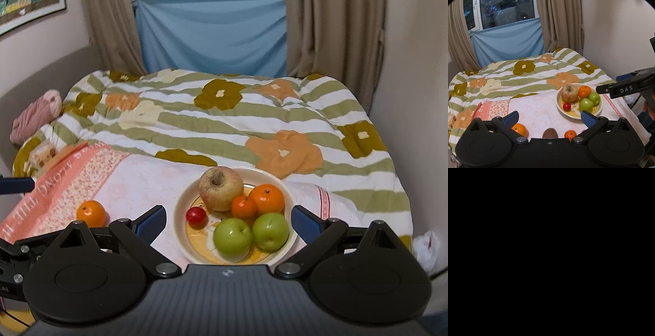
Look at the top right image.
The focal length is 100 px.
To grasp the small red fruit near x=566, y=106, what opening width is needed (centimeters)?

3.1 cm

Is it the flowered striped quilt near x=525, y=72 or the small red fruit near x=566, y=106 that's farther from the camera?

The flowered striped quilt

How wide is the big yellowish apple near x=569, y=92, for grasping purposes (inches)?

2.8 in

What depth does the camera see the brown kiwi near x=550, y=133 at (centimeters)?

27.5 cm

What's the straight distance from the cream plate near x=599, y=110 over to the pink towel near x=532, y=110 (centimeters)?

26.7 cm

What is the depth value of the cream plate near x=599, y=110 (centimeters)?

32.0 cm

